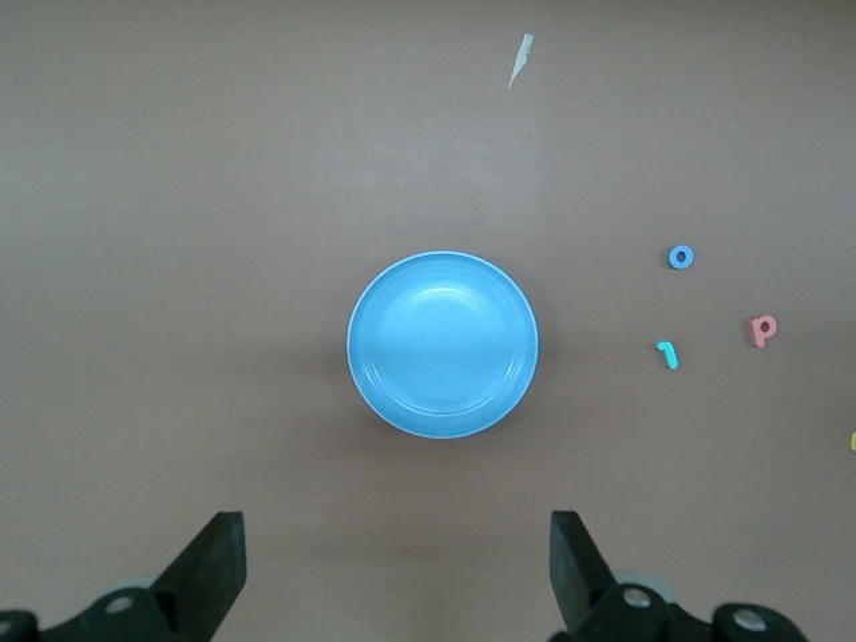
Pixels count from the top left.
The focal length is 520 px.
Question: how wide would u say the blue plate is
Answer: About 19.5 centimeters.

